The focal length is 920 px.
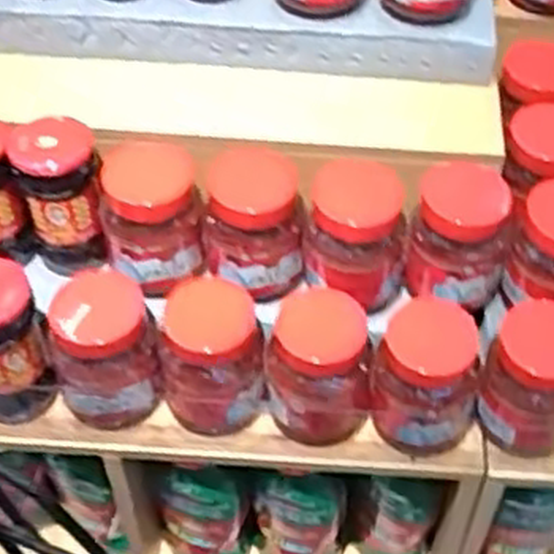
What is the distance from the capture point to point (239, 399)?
753mm

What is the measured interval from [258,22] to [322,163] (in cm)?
13.9

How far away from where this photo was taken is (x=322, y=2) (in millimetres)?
791

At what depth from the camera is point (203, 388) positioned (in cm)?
75.2

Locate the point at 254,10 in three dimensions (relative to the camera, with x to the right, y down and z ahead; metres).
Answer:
(-0.020, -0.239, 0.820)

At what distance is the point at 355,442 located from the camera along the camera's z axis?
2.581 ft

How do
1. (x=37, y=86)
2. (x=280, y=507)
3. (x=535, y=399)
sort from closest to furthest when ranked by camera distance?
(x=535, y=399) < (x=280, y=507) < (x=37, y=86)

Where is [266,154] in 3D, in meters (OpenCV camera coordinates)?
(-0.008, -0.102, 0.763)

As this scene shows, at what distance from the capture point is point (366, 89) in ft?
3.178

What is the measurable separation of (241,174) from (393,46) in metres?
0.186

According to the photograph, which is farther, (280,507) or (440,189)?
(280,507)

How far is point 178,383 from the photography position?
76.0 cm

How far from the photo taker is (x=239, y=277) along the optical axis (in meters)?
0.783

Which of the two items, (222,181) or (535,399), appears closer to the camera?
(535,399)

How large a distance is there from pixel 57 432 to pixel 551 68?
566 mm

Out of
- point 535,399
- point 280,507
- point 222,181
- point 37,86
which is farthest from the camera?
point 37,86

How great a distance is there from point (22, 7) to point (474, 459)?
0.556 metres

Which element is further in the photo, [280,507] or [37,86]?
[37,86]

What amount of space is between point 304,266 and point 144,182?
0.156 metres

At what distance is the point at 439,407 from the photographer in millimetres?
724

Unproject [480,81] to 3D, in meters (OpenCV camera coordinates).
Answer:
(0.191, -0.183, 0.847)

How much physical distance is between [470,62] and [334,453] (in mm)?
369
